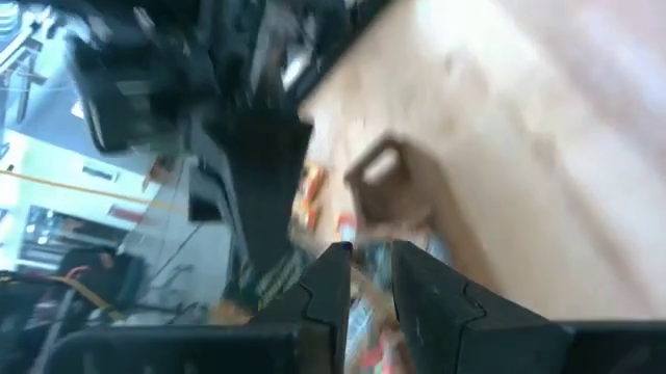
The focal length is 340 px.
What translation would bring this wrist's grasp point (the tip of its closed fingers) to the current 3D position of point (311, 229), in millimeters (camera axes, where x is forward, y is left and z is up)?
(353, 43, -34)

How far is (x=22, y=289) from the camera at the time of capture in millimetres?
2352

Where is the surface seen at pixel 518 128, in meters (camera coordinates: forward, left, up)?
(0.274, -0.150, 0.051)

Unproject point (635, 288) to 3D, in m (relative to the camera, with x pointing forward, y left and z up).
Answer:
(0.183, -0.164, -0.054)

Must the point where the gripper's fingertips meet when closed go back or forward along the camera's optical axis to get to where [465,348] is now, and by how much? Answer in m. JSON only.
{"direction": "back", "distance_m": 0.052}

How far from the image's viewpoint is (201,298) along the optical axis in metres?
3.081

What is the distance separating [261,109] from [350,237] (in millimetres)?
239

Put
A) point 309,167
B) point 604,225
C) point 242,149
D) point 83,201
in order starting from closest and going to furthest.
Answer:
point 242,149, point 604,225, point 309,167, point 83,201

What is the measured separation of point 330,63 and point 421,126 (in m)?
0.290

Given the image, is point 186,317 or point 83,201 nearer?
point 186,317

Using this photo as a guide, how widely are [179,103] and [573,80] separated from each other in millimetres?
276

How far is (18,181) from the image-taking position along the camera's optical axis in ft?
12.958

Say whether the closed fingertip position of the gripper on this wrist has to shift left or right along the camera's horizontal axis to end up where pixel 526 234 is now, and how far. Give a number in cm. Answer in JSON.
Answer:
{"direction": "right", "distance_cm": 12.6}

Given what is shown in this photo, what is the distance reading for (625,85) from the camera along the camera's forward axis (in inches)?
8.81

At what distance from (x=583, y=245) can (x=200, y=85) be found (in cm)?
24.4

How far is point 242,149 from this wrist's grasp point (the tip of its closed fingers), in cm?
8.4

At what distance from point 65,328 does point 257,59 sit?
3.098 m

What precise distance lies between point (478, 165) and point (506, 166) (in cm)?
2.5

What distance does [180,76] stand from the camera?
0.168 meters

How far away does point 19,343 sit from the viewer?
6.952 feet

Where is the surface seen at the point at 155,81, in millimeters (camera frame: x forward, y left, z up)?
(165, 89, 54)

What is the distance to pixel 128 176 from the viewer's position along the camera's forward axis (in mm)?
4628

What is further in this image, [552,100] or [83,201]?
[83,201]

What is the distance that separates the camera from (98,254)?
3299 mm

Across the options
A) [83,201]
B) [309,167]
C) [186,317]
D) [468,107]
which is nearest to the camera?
[468,107]

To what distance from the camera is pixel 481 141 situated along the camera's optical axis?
299 mm

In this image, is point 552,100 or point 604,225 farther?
point 552,100
